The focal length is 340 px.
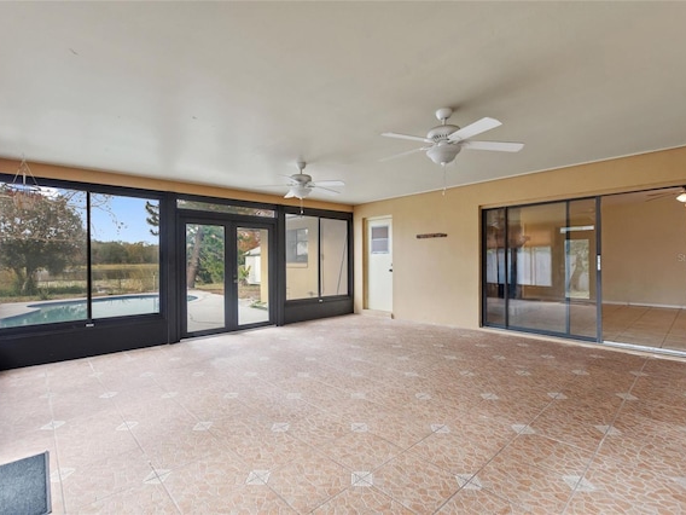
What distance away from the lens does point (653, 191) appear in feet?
18.1

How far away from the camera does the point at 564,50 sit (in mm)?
2364

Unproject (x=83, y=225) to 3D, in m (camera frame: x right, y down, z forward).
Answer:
(-3.82, -0.47, 4.96)

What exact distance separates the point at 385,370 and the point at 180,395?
2.30 metres

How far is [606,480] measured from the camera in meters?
2.16

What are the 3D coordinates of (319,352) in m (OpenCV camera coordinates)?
(-0.36, 1.40, 5.07)

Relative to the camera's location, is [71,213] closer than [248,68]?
No

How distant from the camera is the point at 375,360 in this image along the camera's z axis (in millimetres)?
4634

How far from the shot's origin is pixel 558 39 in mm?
2248

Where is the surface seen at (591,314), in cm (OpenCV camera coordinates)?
(388, 90, 549)

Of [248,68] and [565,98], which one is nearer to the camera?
[248,68]

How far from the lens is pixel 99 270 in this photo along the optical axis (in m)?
5.09

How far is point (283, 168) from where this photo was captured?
5146mm

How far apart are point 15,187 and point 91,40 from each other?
3.68m

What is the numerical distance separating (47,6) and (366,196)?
6109mm

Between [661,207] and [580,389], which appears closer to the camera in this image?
[580,389]

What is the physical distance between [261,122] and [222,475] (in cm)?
305

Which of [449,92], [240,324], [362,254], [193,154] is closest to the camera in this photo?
[449,92]

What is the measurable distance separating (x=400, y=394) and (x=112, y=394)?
2935mm

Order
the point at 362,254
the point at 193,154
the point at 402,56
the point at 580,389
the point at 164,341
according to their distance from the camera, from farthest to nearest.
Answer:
the point at 362,254
the point at 164,341
the point at 193,154
the point at 580,389
the point at 402,56

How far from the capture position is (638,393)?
11.4ft

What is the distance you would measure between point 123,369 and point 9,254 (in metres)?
2.18

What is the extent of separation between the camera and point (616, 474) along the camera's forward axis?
2216mm
